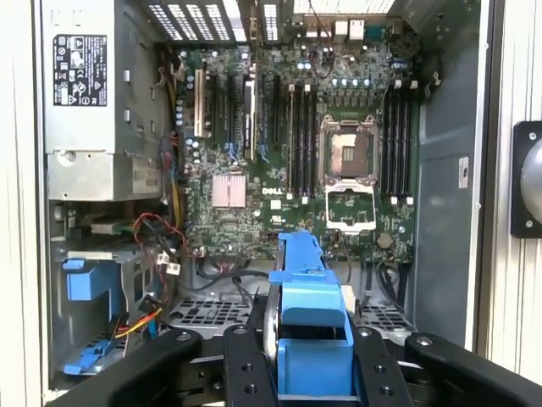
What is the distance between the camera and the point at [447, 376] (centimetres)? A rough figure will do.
About 10cm

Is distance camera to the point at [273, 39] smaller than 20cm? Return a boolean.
False

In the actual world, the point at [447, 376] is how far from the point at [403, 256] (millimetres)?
About 380mm

